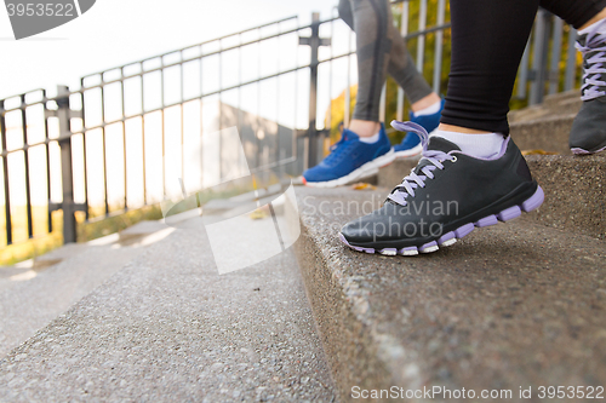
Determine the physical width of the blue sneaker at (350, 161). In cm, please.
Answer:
Just about 10.9 centimetres.
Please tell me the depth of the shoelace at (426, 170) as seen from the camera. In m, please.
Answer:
Depth: 0.540 metres.
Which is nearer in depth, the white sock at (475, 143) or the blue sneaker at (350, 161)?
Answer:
The white sock is nearer.
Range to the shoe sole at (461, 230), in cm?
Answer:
Approximately 51.9 centimetres.
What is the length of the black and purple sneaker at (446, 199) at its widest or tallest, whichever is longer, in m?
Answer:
It's 0.244 metres long.
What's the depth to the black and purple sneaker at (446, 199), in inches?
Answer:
The camera is 20.4 inches from the black and purple sneaker at (446, 199).
